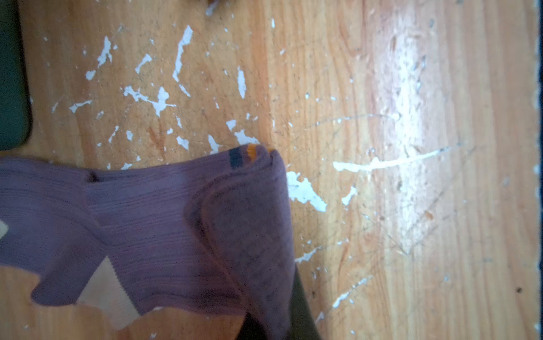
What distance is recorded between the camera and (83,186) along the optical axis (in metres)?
0.138

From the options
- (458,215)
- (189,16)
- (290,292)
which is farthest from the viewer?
(189,16)

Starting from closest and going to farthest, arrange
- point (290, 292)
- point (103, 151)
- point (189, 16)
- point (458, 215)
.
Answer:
point (290, 292) → point (458, 215) → point (189, 16) → point (103, 151)

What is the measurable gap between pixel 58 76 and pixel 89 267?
13.6 centimetres

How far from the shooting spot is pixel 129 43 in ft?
0.419

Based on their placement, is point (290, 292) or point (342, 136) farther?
point (342, 136)

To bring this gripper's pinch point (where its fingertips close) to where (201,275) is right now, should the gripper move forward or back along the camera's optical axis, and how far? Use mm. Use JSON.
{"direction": "forward", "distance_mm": 36}

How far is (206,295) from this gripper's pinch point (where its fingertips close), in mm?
69

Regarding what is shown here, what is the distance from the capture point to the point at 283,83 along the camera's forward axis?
0.353ft

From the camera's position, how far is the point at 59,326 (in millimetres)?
172

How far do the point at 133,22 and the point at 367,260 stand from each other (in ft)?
0.660

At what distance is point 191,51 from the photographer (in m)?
0.118

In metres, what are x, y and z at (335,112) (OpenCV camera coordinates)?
(0.032, -0.026, 0.103)

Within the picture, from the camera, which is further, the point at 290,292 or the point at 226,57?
the point at 226,57

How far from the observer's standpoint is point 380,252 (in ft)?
0.343

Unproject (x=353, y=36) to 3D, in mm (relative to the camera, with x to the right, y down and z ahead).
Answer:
(40, -61, 97)

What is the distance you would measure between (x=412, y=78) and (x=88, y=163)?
221mm

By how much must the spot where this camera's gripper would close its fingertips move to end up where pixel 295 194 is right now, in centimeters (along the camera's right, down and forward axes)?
(1.2, -3.4, 1.8)

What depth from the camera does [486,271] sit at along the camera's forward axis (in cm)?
9.4

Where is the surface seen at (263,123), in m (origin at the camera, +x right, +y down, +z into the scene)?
(-0.007, -0.022, 0.112)

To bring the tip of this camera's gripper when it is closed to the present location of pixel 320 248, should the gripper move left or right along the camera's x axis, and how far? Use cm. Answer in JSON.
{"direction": "right", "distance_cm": 2.7}

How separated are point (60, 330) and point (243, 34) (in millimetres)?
280

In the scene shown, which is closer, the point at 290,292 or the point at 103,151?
the point at 290,292

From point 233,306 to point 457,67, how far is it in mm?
179

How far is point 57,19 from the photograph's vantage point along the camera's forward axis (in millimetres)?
139

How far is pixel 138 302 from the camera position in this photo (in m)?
0.143

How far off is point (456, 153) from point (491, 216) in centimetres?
3.3
